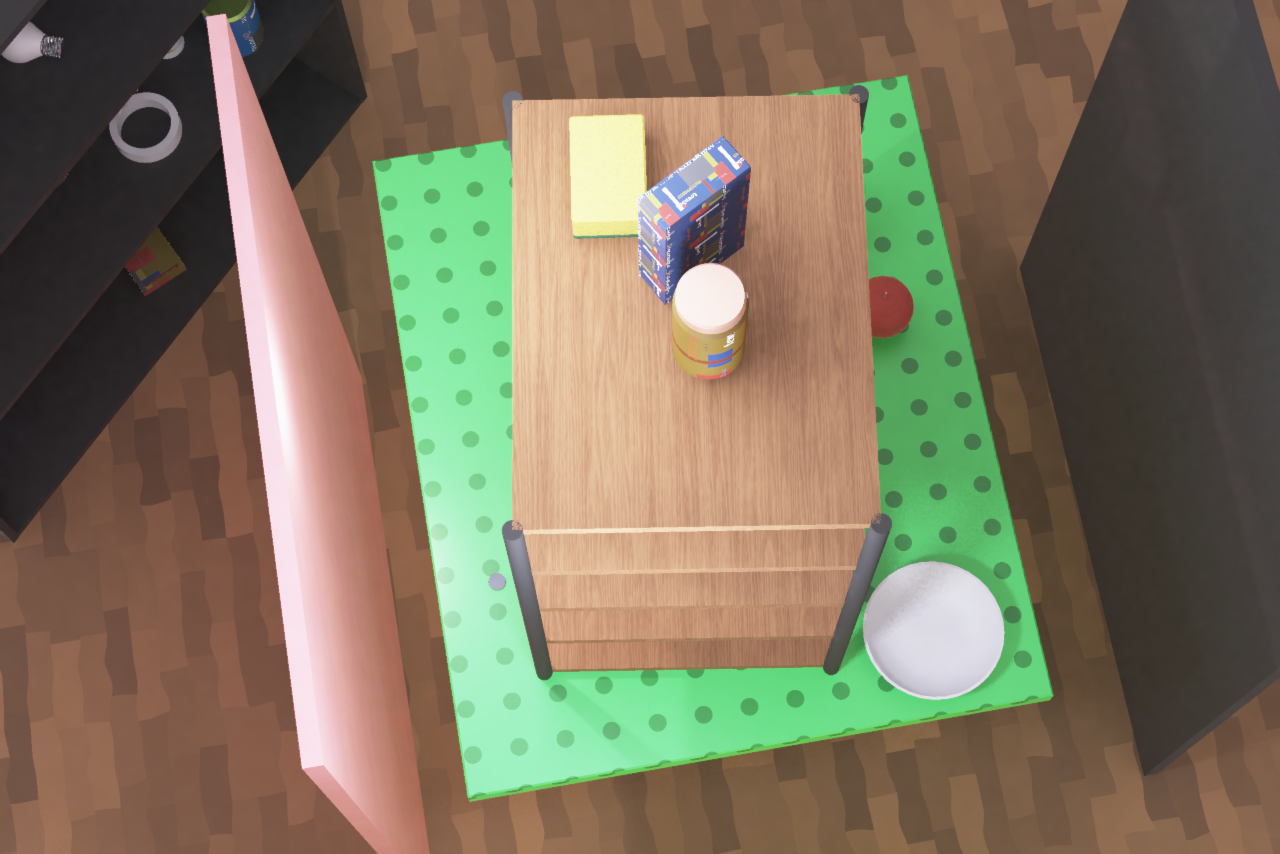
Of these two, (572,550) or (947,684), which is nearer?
(572,550)

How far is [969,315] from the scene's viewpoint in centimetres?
343.2

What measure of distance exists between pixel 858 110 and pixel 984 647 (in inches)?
27.84

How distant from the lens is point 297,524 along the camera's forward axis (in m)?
2.207

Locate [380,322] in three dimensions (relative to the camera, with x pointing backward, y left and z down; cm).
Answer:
(-343.5, 39.6, -16.0)

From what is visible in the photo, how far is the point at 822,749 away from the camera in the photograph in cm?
322.6

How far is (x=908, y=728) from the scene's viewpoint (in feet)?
10.611

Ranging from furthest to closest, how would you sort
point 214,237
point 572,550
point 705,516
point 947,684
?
point 214,237
point 947,684
point 572,550
point 705,516

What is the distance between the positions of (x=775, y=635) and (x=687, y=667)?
171 mm

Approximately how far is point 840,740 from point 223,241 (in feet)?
3.963

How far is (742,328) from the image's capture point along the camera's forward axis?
189.5 cm

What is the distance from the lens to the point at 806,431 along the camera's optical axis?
1.965m

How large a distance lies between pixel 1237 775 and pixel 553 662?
1215 millimetres

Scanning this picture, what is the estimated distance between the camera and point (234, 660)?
327.2 centimetres

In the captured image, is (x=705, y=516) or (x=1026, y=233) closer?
(x=705, y=516)

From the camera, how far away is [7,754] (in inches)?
127.23

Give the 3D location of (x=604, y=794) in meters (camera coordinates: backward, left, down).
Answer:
(-3.208, 0.051, 0.524)
